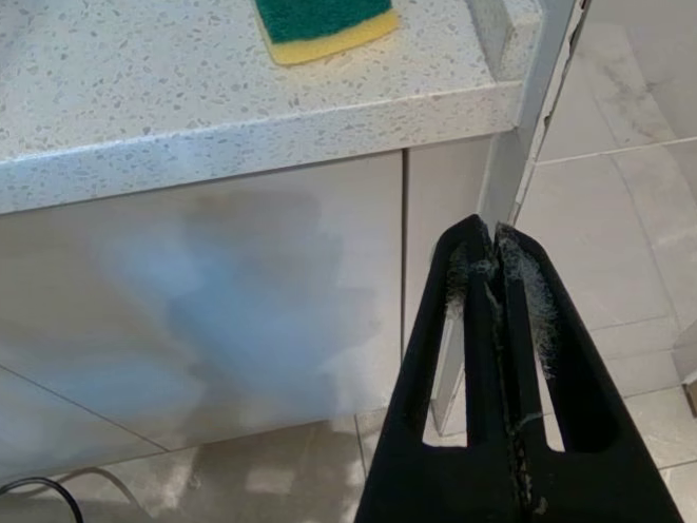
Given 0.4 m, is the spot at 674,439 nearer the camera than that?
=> no
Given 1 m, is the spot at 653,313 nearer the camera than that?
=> yes
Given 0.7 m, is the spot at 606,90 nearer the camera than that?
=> yes
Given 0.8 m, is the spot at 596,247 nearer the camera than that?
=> yes
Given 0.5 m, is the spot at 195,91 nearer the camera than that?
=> yes
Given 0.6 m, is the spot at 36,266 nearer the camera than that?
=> yes
